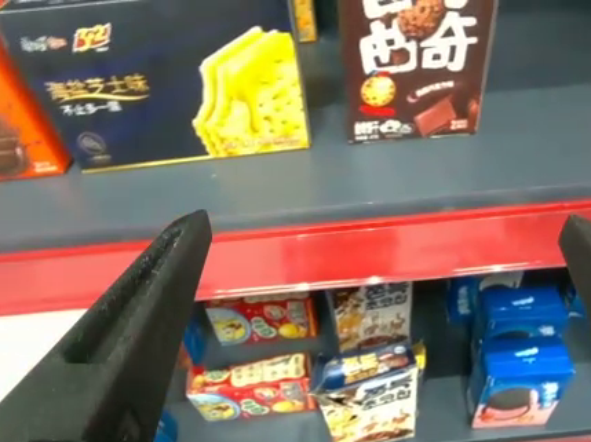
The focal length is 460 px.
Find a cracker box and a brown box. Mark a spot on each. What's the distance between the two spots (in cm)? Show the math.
Cracker box: pixel (164, 76), depth ≈ 26.5 cm
Brown box: pixel (415, 41), depth ≈ 27.0 cm
Offset across the image ≈ 14.9 cm
Depth offset = 27.0 − 26.5 = 0.5 cm
Total distance = √(offset across the image² + depth offset²) = √(14.9² + 0.5²) = 14.9 cm
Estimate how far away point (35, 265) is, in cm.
26.3
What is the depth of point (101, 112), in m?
0.276
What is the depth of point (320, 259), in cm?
27.2
